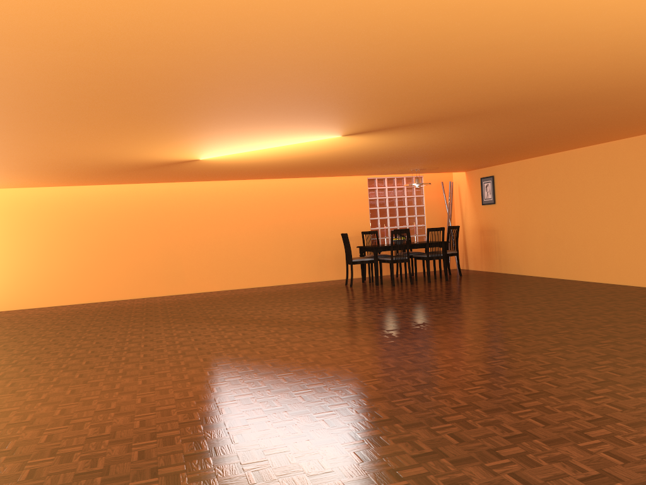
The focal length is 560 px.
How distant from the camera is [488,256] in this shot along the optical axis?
927cm

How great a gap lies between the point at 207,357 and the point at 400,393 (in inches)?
67.9

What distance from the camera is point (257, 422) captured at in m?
2.68

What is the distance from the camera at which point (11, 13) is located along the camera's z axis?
1925mm

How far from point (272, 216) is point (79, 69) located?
21.7 feet

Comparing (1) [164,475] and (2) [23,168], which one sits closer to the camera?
(1) [164,475]

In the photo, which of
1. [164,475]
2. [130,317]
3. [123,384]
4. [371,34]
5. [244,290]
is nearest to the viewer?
[164,475]

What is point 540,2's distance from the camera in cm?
213

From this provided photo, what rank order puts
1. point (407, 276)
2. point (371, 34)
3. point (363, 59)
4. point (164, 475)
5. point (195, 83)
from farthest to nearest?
point (407, 276) → point (195, 83) → point (363, 59) → point (371, 34) → point (164, 475)

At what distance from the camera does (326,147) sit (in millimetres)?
5657

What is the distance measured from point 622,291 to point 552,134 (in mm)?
1939

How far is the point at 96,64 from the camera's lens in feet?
8.31

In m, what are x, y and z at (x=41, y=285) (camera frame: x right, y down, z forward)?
(-4.11, 0.62, 8.18)

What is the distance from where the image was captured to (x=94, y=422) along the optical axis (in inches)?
112

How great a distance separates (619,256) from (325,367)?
4690 mm

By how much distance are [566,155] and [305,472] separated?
6563 millimetres

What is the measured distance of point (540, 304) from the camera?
18.4 feet

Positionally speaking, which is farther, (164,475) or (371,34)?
(371,34)

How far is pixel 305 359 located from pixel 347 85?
1.87 metres

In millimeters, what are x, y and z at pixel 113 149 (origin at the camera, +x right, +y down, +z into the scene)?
(-1862, -820, 4966)

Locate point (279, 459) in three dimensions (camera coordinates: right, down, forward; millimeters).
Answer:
(-173, 865, 2234)

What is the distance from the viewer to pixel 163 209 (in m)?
8.68

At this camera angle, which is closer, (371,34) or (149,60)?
(371,34)
